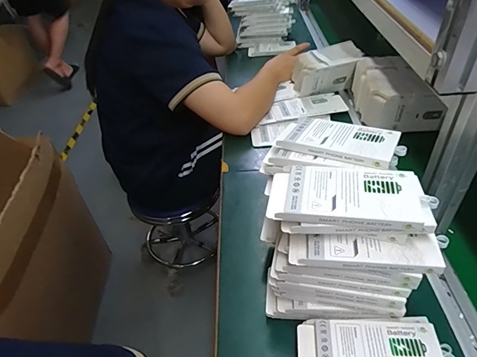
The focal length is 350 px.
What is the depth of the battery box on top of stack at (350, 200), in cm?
36.9
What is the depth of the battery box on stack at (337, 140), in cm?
45.0
